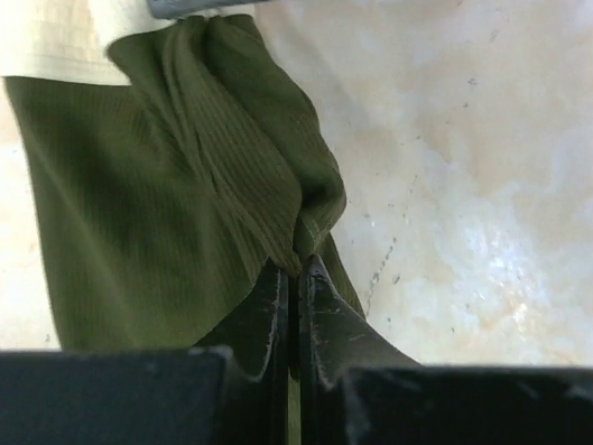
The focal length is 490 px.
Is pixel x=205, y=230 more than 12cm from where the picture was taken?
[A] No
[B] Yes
B
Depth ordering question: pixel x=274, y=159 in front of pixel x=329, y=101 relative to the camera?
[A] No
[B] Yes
B
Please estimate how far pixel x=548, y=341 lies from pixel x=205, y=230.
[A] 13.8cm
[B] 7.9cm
A
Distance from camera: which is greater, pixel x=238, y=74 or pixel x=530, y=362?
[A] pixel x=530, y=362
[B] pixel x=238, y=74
A
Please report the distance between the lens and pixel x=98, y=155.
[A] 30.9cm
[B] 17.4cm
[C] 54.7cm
B
